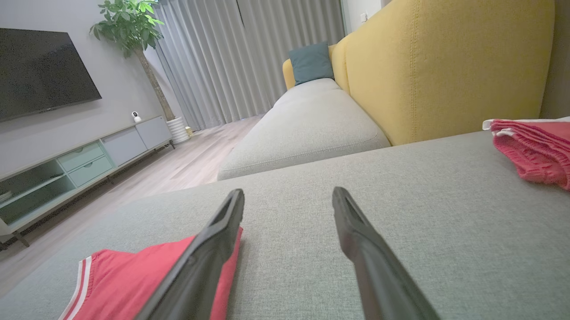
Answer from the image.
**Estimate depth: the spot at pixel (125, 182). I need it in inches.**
Somewhere near 88.6 inches.

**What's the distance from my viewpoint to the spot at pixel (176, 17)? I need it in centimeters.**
Roughly 335.5 centimeters from the viewpoint.

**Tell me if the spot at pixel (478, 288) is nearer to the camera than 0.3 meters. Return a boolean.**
True

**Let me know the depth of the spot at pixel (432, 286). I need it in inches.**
It's roughly 6.8 inches from the lens.

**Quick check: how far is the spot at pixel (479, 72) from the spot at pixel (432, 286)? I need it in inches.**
Looks like 19.7 inches.

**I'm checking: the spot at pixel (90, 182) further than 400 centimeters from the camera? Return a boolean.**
False

